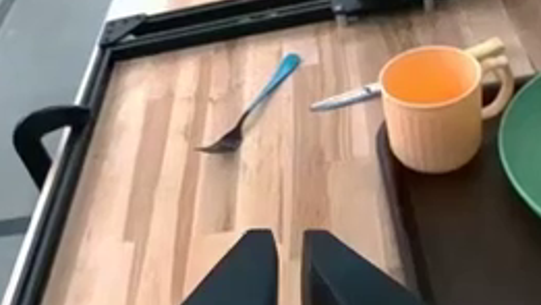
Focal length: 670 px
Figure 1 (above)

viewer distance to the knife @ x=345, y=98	75 cm
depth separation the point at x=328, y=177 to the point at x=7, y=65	210 cm
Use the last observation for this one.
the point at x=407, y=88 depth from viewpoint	63 cm
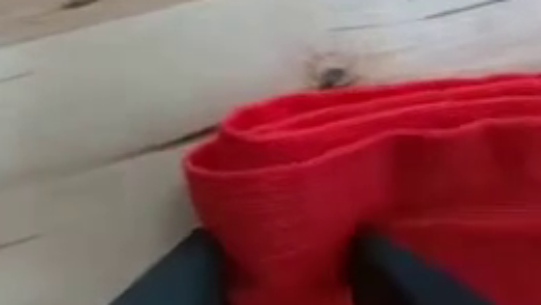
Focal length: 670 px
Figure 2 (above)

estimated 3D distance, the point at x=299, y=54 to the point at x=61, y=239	5 cm
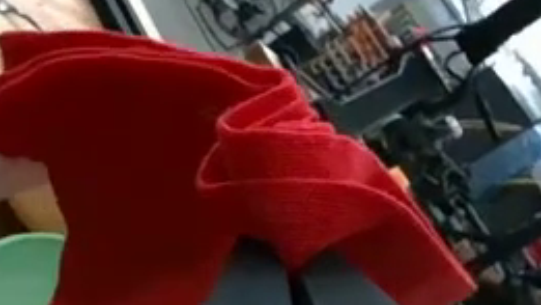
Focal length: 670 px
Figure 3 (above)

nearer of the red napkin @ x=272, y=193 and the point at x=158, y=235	the red napkin @ x=272, y=193
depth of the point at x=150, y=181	14 cm
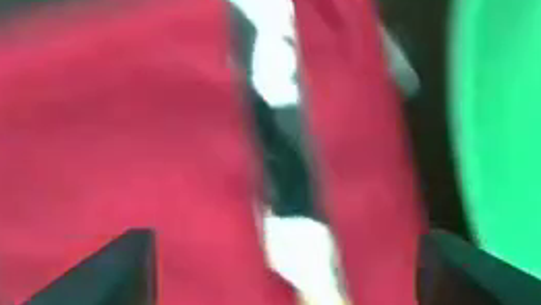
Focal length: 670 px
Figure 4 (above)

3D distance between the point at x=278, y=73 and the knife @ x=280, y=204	4 cm
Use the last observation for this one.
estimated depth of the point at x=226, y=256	18 cm
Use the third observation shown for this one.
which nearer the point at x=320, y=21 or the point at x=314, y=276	the point at x=314, y=276
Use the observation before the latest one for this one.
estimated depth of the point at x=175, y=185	14 cm
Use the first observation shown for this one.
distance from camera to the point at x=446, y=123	59 cm
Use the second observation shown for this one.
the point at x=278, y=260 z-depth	10 cm
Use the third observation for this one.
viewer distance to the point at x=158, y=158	14 cm
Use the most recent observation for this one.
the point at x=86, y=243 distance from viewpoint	18 cm
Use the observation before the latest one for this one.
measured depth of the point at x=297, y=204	10 cm
